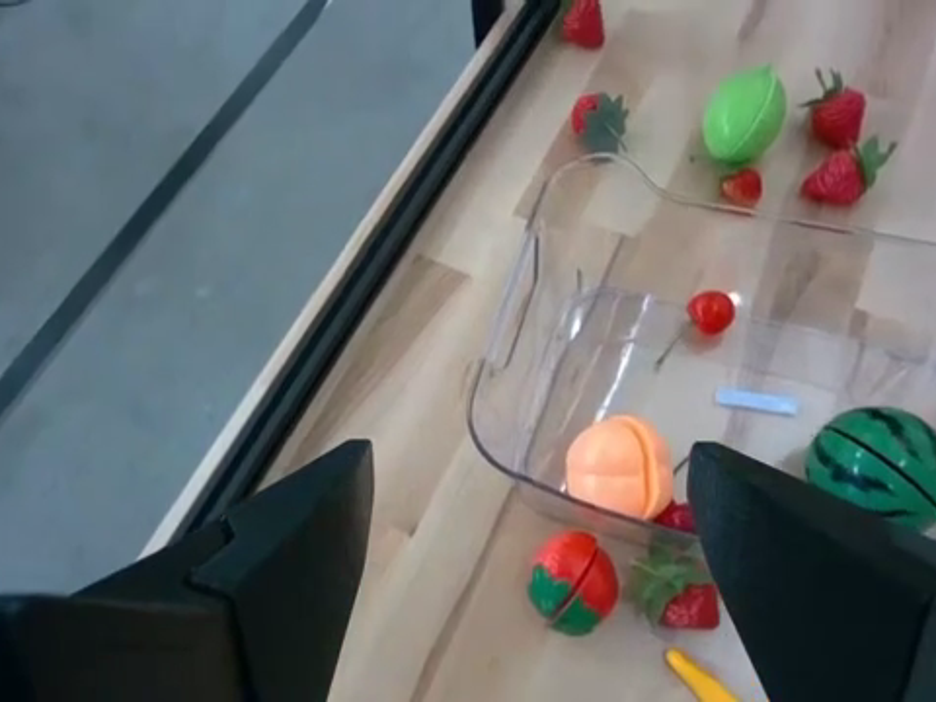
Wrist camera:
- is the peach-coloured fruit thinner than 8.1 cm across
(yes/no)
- yes
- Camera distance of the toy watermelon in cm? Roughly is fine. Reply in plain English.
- Close to 28 cm.
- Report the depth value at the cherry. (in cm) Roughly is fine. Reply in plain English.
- Roughly 36 cm from the viewpoint.
